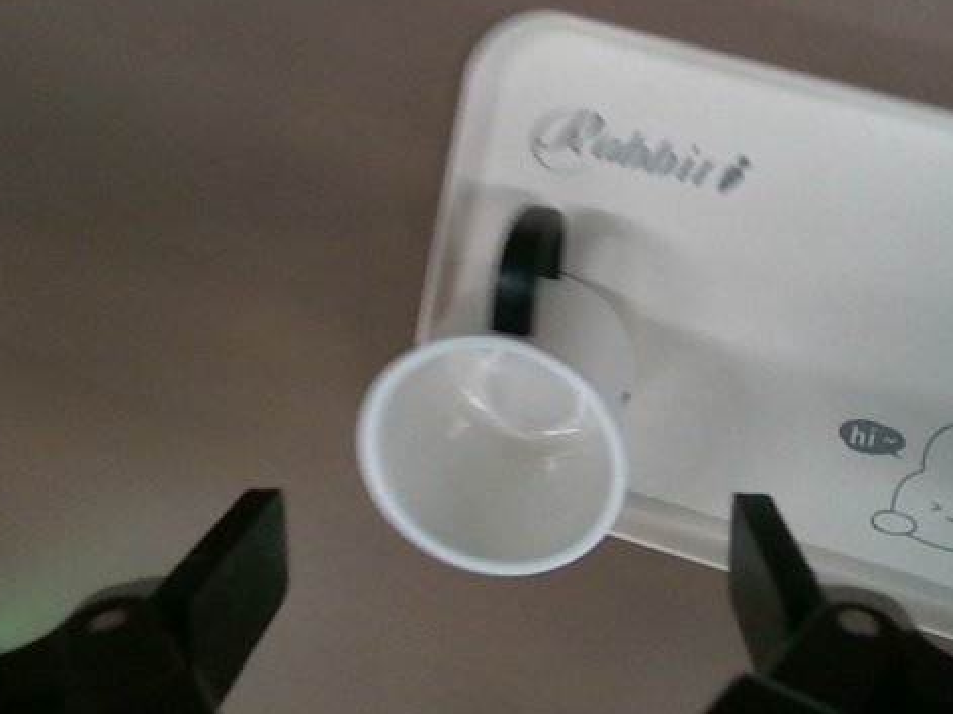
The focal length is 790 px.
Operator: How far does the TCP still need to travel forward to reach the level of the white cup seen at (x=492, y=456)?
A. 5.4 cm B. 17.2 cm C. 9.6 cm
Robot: B
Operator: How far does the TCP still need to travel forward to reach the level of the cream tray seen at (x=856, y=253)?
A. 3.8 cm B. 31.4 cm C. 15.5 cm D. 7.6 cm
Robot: C
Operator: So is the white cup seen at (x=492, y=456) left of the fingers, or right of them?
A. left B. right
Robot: A
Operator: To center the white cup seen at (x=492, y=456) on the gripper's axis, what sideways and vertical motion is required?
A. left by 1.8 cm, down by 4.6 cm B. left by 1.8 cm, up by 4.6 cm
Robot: A
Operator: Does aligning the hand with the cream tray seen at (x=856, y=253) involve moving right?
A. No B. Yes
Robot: B
